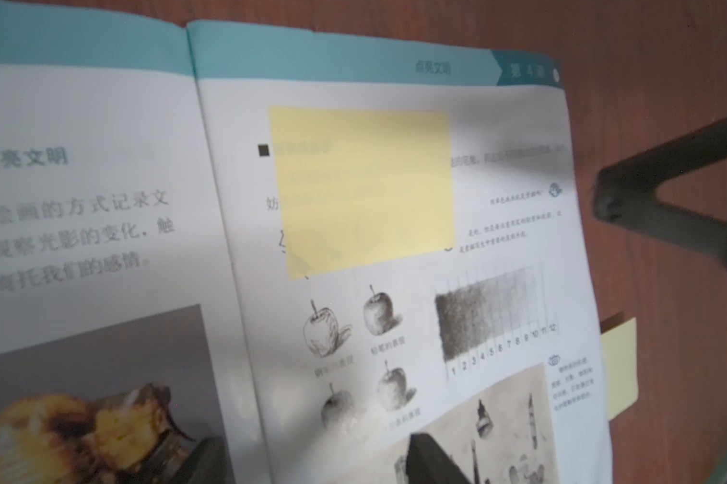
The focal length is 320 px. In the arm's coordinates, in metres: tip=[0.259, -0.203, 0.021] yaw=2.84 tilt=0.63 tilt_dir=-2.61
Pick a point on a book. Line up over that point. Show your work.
Book: pixel (245, 233)
Going straight down, the gripper lands at: (306, 420)
Gap right in the image ~ -0.019 m
Gap up in the image ~ 0.058 m
Image right, in the arm's axes = (cos(yaw), sin(yaw)) = (cos(2.84), sin(2.84)) = (-0.955, 0.297)
Image up, in the arm's axes = (-sin(yaw), cos(yaw)) = (-0.297, -0.955)
Move = gap right * image right + gap up * image up = -0.019 * (-0.955, 0.297) + 0.058 * (-0.297, -0.955) = (0.001, -0.061) m
Goal = tip + move = (0.259, -0.203) + (0.001, -0.061) = (0.260, -0.264) m
Distance to move = sqrt(0.001**2 + (-0.061)**2) = 0.061 m
Lined up before the move (within 0.02 m)? 0.061 >= 0.02, so no
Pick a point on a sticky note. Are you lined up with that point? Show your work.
Sticky note: pixel (363, 165)
Going straight down, the gripper lands at: (306, 420)
Gap right in the image ~ 0.022 m
Gap up in the image ~ 0.081 m
Image right, in the arm's axes = (cos(yaw), sin(yaw)) = (cos(2.84), sin(2.84)) = (-0.955, 0.297)
Image up, in the arm's axes = (-sin(yaw), cos(yaw)) = (-0.297, -0.955)
Move = gap right * image right + gap up * image up = 0.022 * (-0.955, 0.297) + 0.081 * (-0.297, -0.955) = (-0.045, -0.071) m
Goal = tip + move = (0.259, -0.203) + (-0.045, -0.071) = (0.214, -0.274) m
Distance to move = sqrt((-0.045)**2 + (-0.071)**2) = 0.084 m
Lined up (within 0.02 m)? 0.084 >= 0.02, so no
